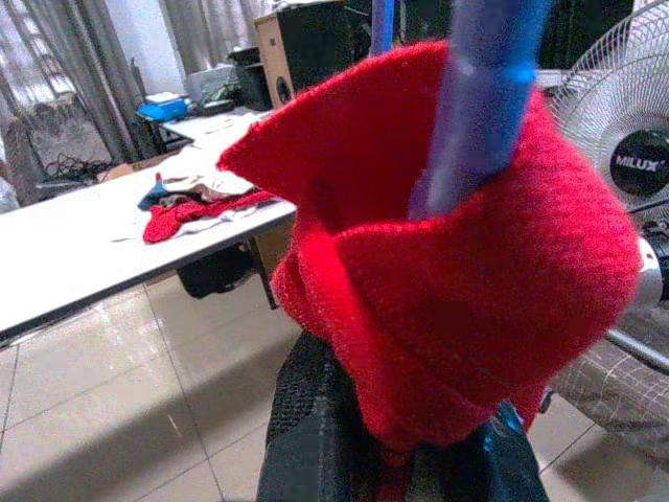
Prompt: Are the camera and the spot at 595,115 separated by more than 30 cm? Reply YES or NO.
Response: YES

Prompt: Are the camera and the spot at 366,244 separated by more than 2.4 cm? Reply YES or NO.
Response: YES

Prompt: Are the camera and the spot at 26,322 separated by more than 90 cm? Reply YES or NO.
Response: NO

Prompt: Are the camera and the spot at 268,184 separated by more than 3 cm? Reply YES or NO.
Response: YES

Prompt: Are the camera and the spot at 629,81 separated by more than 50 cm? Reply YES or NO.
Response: YES

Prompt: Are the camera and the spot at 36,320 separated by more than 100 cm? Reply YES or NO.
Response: NO

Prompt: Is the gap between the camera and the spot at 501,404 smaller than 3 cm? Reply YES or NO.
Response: NO

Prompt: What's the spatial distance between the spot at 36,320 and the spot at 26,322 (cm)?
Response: 1.2 cm

